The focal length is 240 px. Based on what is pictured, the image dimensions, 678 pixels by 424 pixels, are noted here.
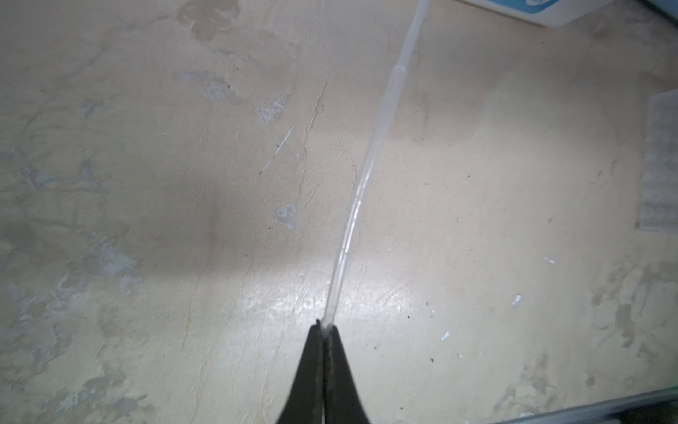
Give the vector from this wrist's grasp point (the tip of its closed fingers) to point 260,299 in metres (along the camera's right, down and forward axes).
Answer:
(-0.046, 0.013, 0.076)

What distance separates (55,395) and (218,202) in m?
0.146

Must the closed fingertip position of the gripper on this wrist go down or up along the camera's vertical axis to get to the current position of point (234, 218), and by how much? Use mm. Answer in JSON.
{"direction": "up", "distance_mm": 42}

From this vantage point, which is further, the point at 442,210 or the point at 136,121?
the point at 442,210

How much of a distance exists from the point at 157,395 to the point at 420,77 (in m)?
0.288

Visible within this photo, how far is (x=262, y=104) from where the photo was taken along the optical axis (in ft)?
0.543

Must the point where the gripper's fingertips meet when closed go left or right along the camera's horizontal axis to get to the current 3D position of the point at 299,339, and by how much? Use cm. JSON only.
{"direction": "left", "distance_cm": 1.9}

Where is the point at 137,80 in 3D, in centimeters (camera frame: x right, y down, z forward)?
(-11.8, -7.3, 14.9)

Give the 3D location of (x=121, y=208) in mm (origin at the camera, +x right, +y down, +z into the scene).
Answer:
(-128, 3, 149)

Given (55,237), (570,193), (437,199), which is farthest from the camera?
(570,193)

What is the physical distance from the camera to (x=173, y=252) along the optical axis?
0.157 meters

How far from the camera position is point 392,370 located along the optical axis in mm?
195

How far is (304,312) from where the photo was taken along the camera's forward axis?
0.582 ft

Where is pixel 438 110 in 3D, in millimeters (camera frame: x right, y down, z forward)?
(93, -73, 196)

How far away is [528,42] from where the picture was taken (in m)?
0.214

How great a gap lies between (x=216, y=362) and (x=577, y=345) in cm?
34.1

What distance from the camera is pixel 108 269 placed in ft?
0.489

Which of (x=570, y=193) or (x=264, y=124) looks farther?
(x=570, y=193)

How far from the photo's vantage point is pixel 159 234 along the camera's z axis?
6.09 inches

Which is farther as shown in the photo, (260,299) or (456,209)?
(456,209)

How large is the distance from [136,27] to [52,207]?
0.115 m

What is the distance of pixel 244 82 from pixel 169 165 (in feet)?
0.236

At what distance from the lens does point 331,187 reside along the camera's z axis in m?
0.179

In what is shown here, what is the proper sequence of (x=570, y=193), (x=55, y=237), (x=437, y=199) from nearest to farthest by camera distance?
(x=55, y=237) < (x=437, y=199) < (x=570, y=193)

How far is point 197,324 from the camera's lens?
161 mm

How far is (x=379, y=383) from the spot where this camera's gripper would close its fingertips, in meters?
0.138

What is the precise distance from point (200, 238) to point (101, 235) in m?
0.057
